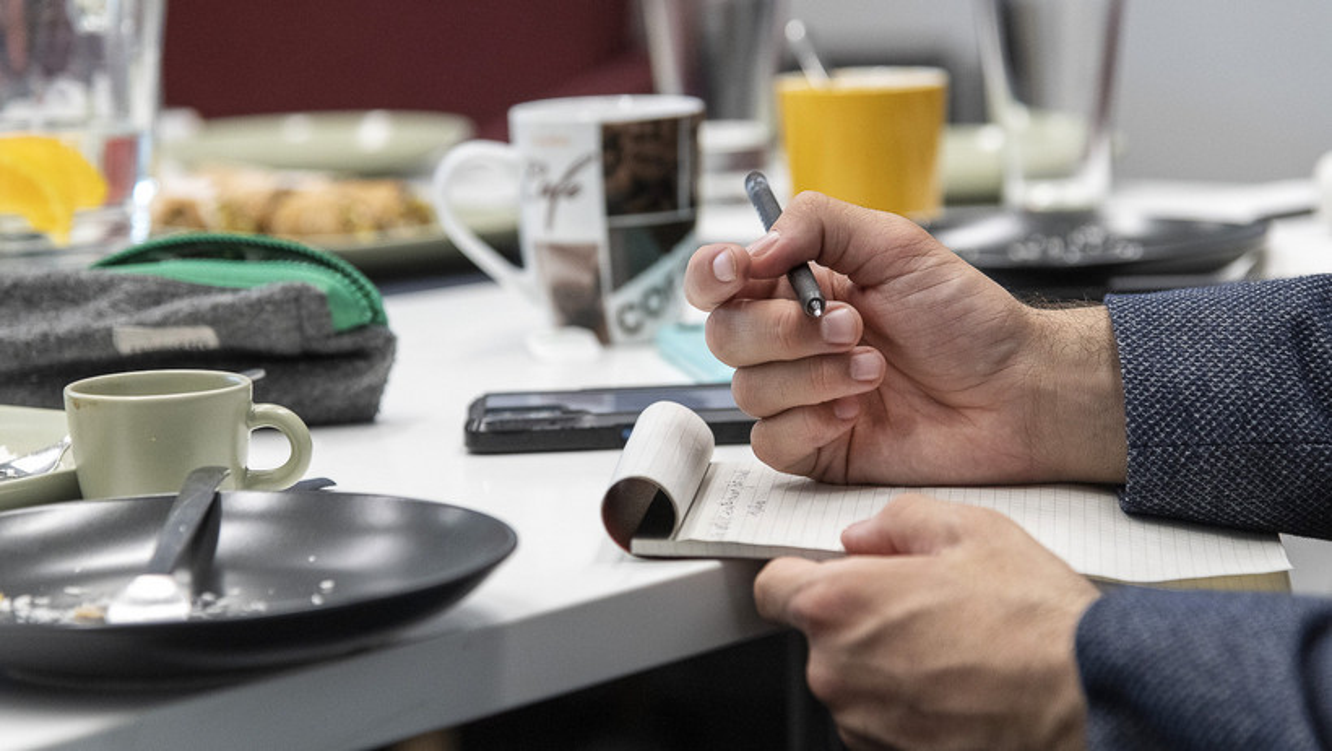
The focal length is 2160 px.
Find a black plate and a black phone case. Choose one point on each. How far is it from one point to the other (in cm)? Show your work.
Black plate: at (1090, 246), depth ~ 102.7 cm
Black phone case: at (590, 416), depth ~ 77.1 cm
Difference across the image ~ 24.1 cm
Depth difference = 102.7 - 77.1 = 25.6 cm
Straight-line distance = sqrt(difference across the image**2 + depth difference**2) = sqrt(24.1**2 + 25.6**2) = 35.2 cm
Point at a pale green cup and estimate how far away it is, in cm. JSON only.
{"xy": [172, 433], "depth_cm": 67.5}
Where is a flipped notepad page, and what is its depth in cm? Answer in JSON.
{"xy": [827, 511], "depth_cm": 69.4}
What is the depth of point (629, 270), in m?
0.93
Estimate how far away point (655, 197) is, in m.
0.93
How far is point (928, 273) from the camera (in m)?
0.74
